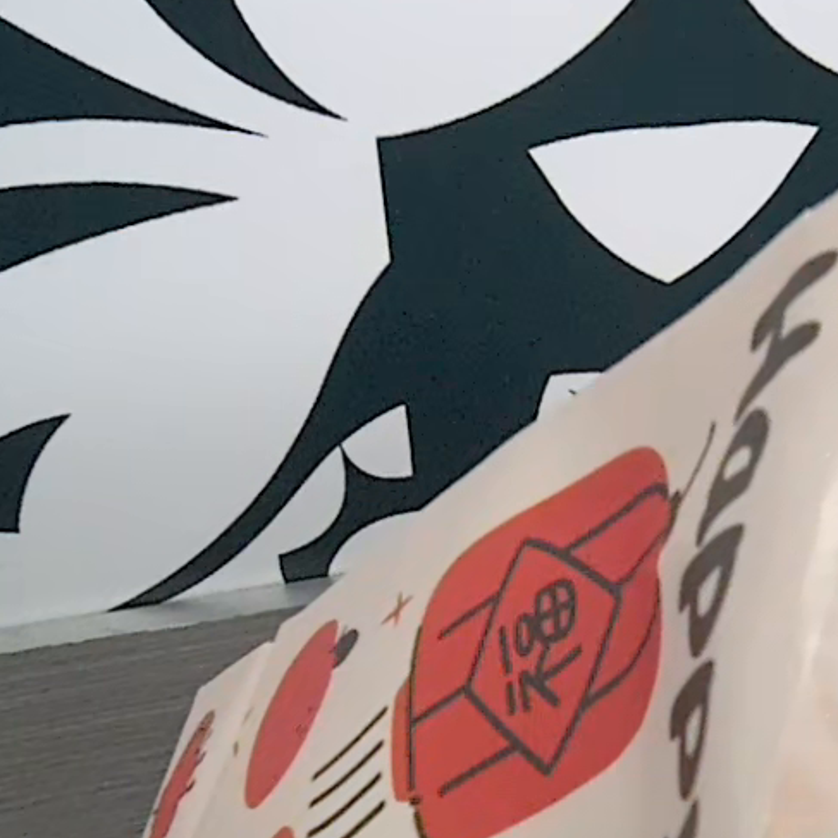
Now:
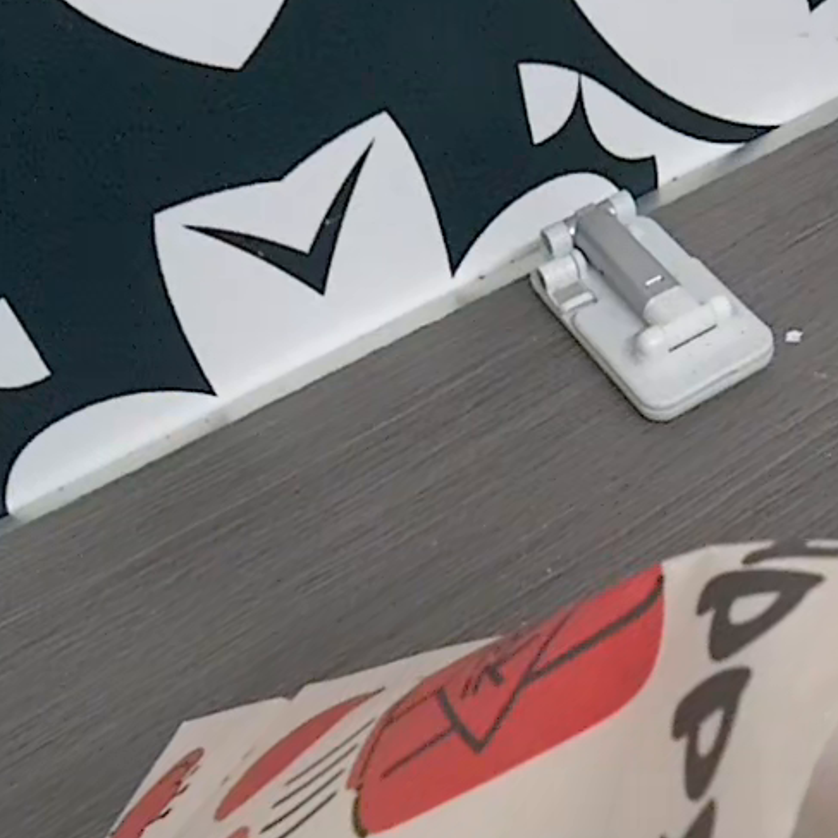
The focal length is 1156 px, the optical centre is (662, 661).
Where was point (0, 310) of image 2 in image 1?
[397, 414]
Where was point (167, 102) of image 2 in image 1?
[600, 292]
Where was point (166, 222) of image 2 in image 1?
[556, 384]
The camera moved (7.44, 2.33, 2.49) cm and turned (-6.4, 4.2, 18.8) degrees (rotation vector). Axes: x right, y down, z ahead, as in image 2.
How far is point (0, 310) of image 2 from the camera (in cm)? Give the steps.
Same point in image 1: (397, 414)
Lens distortion: small, but non-square pixels can throw off triangulation
Depth ≈ 44.8 cm
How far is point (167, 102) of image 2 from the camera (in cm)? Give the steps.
Same point in image 1: (600, 292)
Lens distortion: small, but non-square pixels can throw off triangulation
Depth ≈ 43.7 cm
